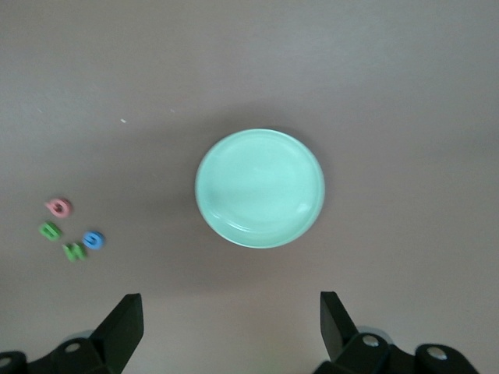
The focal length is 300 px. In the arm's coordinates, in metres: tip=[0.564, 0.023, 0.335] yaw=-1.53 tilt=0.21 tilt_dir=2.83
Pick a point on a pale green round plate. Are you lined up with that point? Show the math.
Pale green round plate: at (260, 179)
Where the gripper would land: (257, 161)
Gap right in the image ≈ 0.006 m
Gap up in the image ≈ -0.030 m
Image right, in the arm's axes = (cos(yaw), sin(yaw)) = (cos(-1.53), sin(-1.53)) = (0.041, -0.999)
Image up, in the arm's axes = (-sin(yaw), cos(yaw)) = (0.999, 0.041)
Move = gap right × image right + gap up × image up = 0.006 × (0.041, -0.999) + (-0.030) × (0.999, 0.041) = (-0.030, -0.007) m
Target = tip + move = (0.564, 0.023) + (-0.030, -0.007) = (0.534, 0.016) m
Distance to move = √((-0.030)² + (-0.007)²) = 0.031 m
Lined up (within 0.02 m)? 0.031 ≥ 0.02, so no
